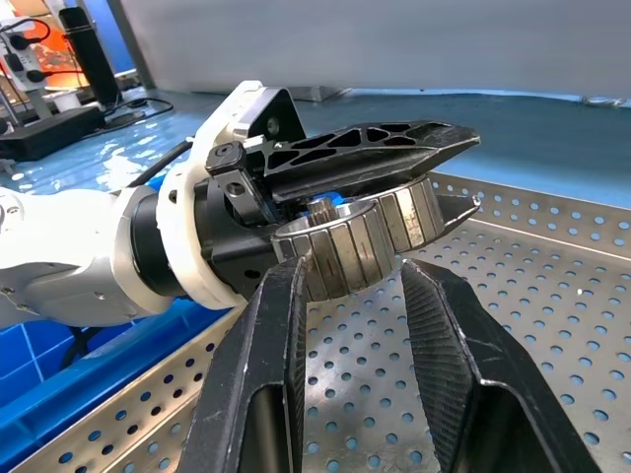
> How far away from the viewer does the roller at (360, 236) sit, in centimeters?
10.7 cm
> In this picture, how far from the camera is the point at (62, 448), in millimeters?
189 mm
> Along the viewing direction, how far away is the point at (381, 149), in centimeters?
11.4 cm
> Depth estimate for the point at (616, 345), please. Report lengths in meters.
0.218 m
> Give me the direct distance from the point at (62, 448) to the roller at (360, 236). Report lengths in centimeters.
19.0 cm
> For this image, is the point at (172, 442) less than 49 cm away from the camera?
yes
